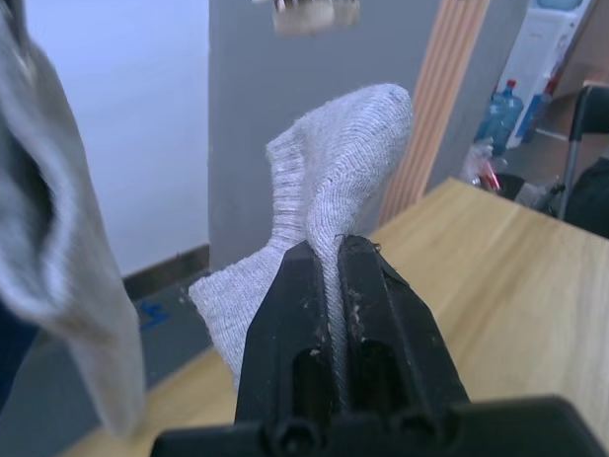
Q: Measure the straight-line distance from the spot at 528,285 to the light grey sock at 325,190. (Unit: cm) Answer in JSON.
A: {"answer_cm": 33.5}
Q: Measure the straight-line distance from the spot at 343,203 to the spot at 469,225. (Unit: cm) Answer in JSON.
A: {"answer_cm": 38.0}
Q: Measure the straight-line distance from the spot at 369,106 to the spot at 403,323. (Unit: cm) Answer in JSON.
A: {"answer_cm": 6.7}
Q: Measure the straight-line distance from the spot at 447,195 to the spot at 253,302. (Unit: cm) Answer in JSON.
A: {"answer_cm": 43.0}
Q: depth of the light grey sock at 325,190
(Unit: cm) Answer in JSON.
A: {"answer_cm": 9.8}
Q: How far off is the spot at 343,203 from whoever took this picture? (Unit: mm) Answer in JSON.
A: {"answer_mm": 97}
